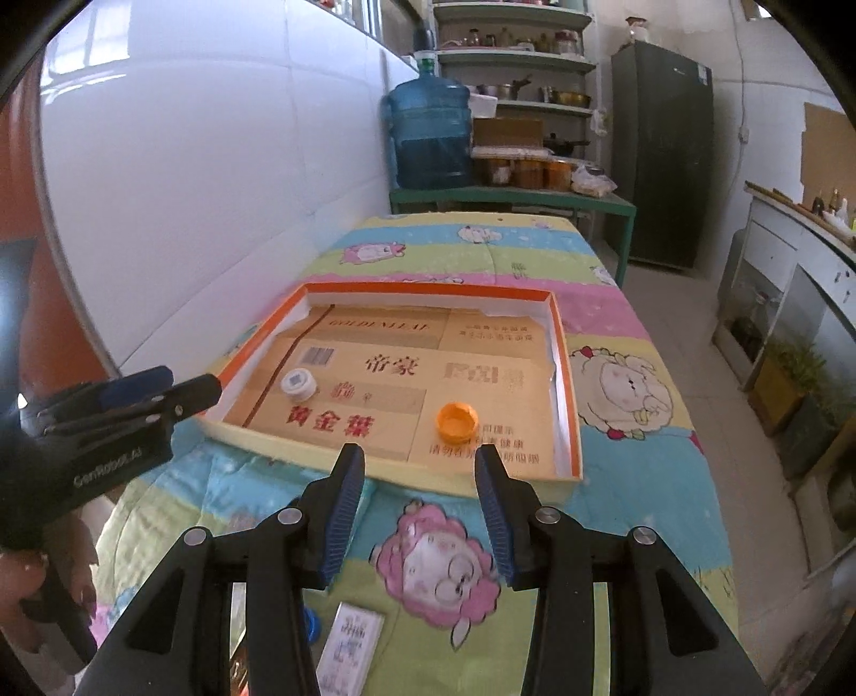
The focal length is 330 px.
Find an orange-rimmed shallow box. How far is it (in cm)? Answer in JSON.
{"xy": [566, 369], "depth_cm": 23.9}
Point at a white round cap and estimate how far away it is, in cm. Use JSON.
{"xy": [297, 384], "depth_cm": 27.1}
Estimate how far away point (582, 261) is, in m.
0.476
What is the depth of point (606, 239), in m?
1.936
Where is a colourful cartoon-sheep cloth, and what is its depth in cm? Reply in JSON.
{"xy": [632, 386], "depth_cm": 25.9}
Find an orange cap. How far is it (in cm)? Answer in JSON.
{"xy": [456, 420], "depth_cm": 24.5}
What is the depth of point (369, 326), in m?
0.353
